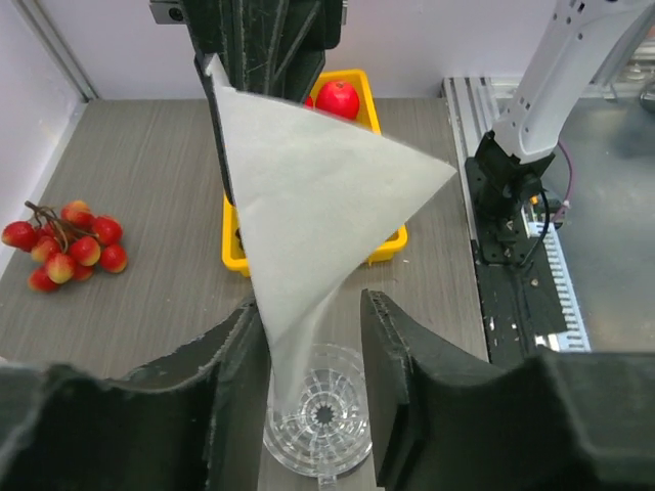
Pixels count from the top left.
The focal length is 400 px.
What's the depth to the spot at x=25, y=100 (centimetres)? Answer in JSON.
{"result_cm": 68.1}

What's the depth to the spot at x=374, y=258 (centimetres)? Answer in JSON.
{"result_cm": 56.3}

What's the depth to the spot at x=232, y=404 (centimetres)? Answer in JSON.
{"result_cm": 7.8}

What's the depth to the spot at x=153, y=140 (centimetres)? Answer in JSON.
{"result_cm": 73.2}

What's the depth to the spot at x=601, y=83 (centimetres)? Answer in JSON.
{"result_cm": 75.6}

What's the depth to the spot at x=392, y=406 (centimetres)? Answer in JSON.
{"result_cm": 8.4}

